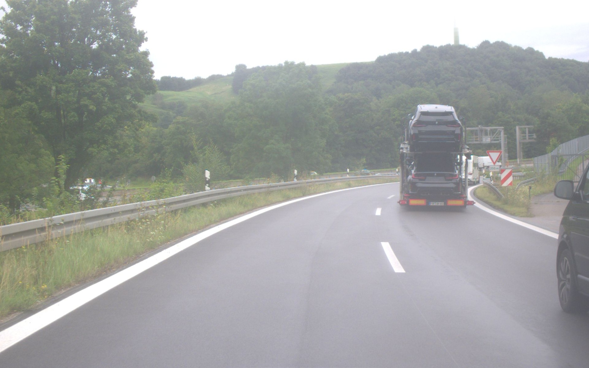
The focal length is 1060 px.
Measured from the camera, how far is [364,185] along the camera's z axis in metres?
77.2

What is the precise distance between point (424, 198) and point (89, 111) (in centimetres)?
1259

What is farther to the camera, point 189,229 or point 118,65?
point 118,65

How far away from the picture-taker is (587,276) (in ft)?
34.5

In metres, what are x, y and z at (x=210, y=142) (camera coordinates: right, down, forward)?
(-2.62, -1.28, 32.81)

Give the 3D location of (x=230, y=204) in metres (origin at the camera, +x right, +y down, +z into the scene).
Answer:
(-1.99, 0.65, 33.00)

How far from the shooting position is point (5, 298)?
35.1 feet

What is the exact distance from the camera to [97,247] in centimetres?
1508

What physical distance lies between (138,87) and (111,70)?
192 centimetres

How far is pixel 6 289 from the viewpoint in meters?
11.9

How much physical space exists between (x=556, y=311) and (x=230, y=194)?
21.9m

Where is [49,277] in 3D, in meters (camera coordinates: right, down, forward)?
(-2.78, 1.06, 11.99)

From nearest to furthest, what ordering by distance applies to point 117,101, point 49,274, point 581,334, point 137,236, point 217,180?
point 581,334
point 49,274
point 137,236
point 217,180
point 117,101

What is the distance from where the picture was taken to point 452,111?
3515 centimetres

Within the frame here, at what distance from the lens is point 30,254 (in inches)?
507

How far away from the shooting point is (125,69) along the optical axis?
36755 mm

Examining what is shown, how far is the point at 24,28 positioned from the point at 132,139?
530 centimetres

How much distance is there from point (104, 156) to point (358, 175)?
4196cm

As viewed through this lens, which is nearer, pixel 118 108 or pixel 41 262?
pixel 41 262

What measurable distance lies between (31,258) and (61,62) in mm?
26292

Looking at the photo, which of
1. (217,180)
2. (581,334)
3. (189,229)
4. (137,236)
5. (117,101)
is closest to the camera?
(581,334)

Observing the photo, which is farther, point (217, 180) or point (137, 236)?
point (217, 180)

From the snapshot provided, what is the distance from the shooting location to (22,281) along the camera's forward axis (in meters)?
11.7
